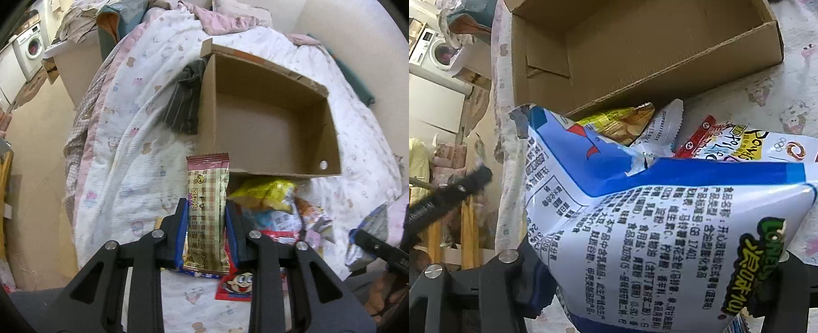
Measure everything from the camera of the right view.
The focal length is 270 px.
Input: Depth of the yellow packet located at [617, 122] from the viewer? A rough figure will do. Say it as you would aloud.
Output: twenty-three centimetres
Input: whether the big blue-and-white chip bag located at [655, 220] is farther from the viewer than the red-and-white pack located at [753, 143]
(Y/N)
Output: N
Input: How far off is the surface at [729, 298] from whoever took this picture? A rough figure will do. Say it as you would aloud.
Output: six centimetres
